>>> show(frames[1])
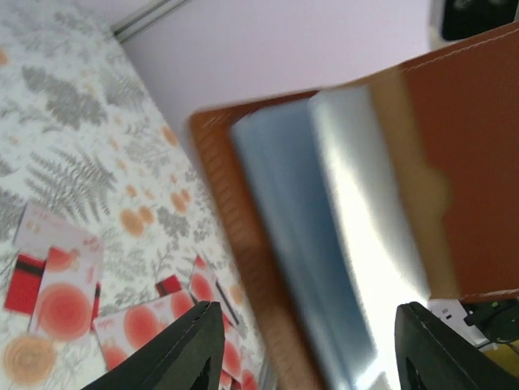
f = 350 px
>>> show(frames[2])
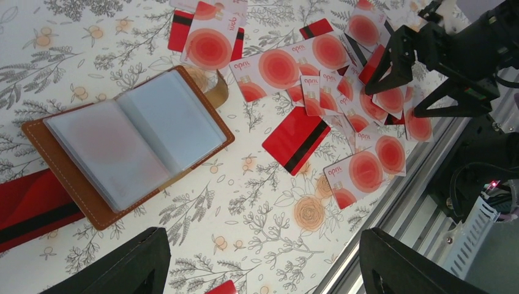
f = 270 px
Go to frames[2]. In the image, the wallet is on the left.
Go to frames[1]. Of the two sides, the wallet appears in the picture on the right.
